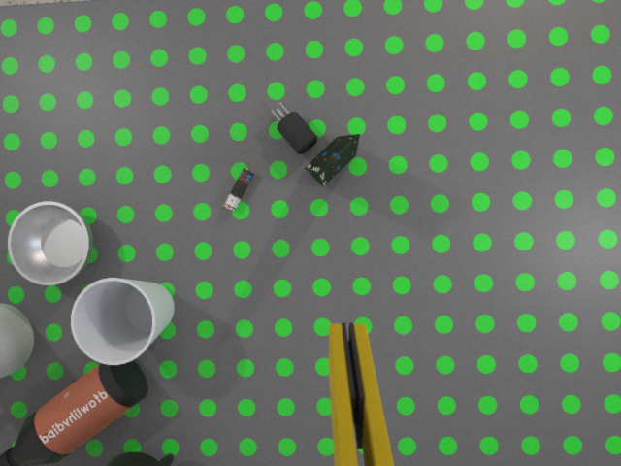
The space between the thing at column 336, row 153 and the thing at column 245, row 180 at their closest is 5.8 centimeters.
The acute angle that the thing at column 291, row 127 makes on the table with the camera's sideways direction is 50°.
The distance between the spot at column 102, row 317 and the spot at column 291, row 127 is 29.5 centimeters.
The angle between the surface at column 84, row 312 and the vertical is 8°.
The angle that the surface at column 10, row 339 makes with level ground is 90°.
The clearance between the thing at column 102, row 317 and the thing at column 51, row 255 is 4.3 centimeters.
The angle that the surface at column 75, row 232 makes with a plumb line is 90°.
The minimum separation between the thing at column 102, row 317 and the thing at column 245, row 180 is 11.8 centimeters.
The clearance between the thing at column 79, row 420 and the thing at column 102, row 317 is 1.9 centimeters.
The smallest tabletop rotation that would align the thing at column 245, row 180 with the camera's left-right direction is 62°.
